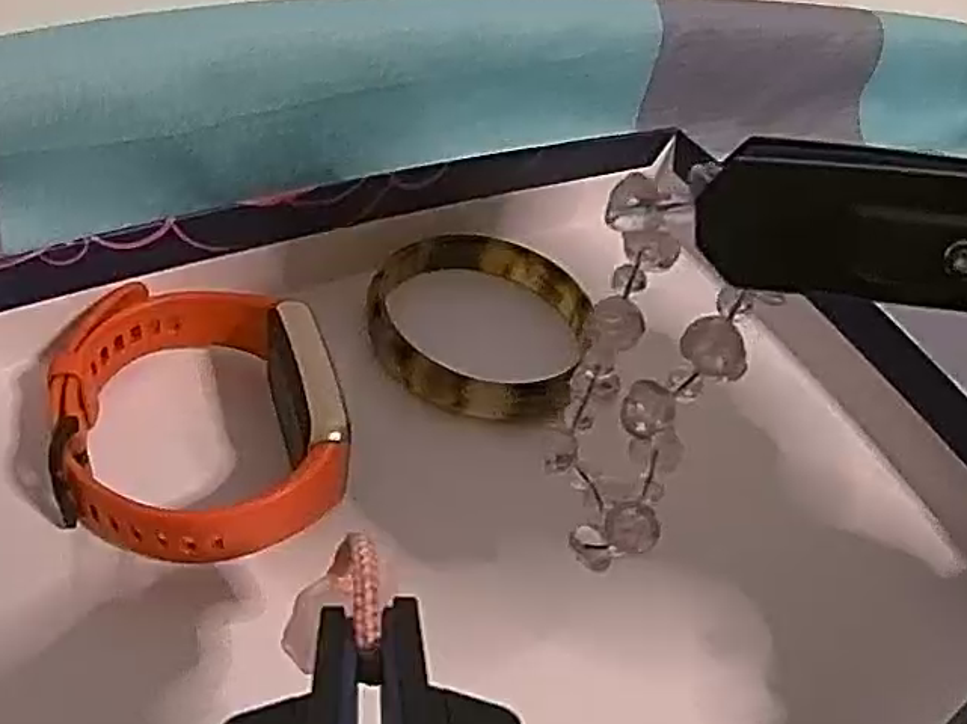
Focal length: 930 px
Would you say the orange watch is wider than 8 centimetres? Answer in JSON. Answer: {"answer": false}
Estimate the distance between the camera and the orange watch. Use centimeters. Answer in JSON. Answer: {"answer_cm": 20.8}
